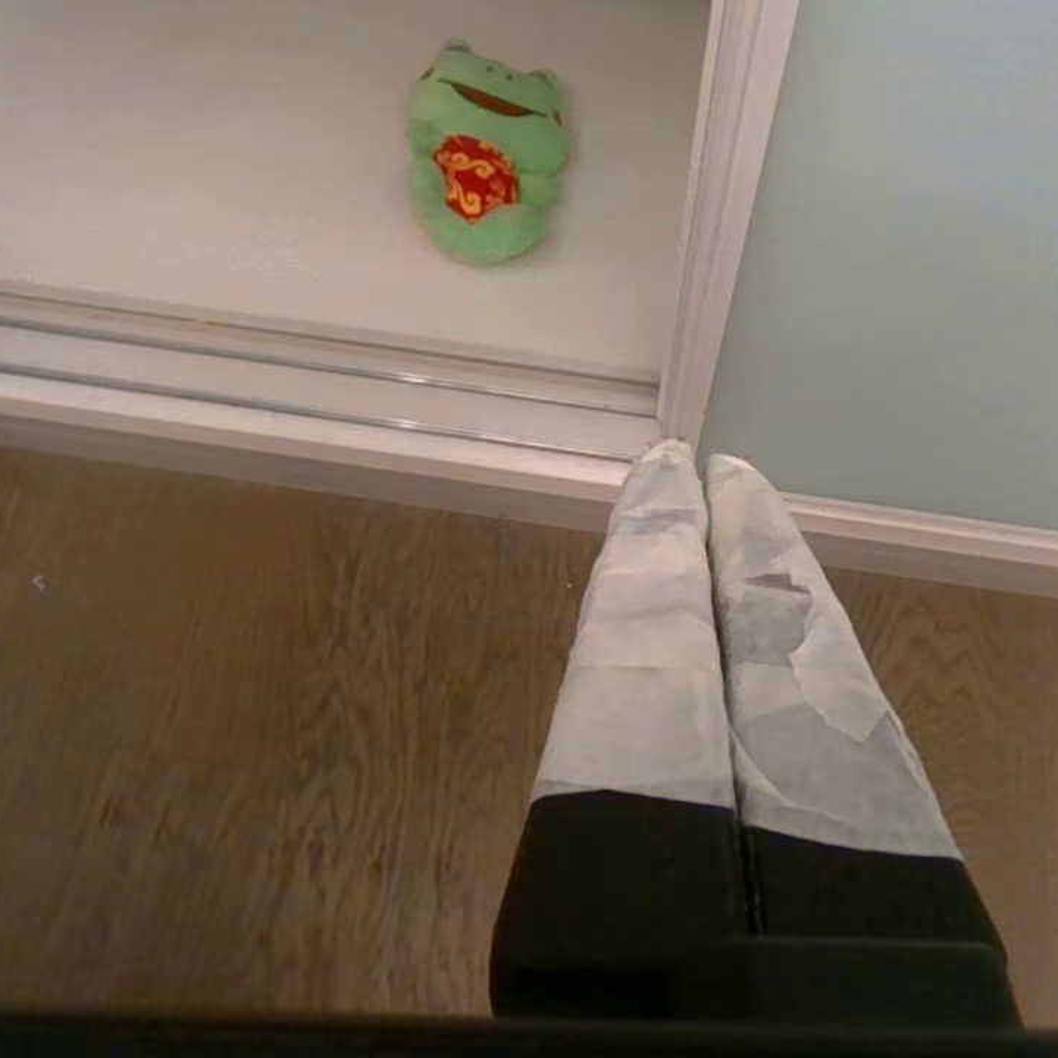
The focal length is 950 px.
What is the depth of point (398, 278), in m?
0.74
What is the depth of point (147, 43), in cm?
83.2
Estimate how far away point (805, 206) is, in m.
0.43
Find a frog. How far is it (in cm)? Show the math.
Location: (490, 144)
Endpoints: (412, 152), (567, 152)
Apparent size = 567 - 412 = 155 px
Actual size ≈ 12.1 cm
Distance = focal length · actual size / apparent size = 950 · 12.1 / 155 = 74.2 cm
